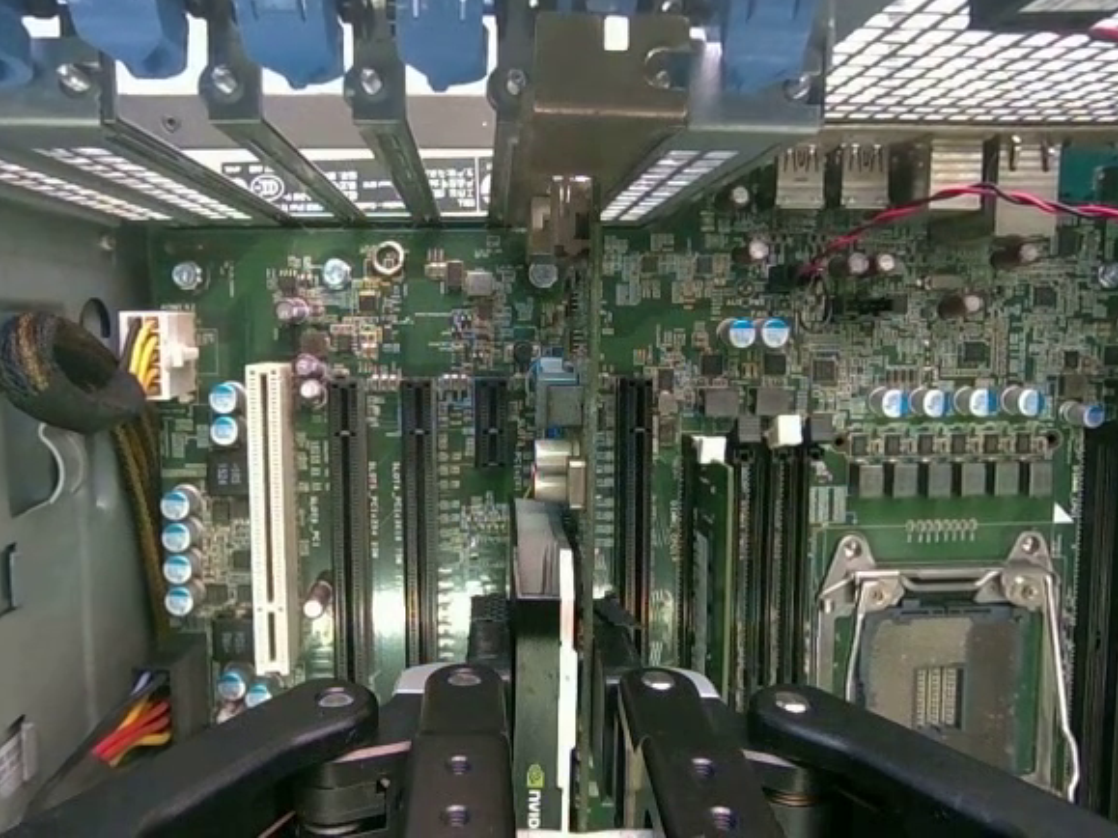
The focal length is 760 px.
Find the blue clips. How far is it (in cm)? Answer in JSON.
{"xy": [292, 6], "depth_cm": 9.2}
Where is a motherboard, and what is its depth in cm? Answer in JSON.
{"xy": [864, 356], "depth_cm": 22.3}
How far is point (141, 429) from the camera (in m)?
0.210
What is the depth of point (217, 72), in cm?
10.4
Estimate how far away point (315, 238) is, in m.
0.214
